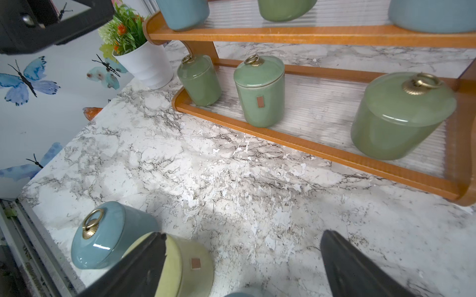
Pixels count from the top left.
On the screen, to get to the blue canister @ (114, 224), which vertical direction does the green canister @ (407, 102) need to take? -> down
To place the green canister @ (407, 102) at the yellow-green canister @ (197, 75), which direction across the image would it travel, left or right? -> left
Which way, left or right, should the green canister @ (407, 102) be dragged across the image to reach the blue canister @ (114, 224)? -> left
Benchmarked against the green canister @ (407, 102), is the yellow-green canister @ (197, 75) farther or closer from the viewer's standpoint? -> farther
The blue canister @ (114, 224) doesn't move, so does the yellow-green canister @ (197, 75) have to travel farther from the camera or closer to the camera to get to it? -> closer
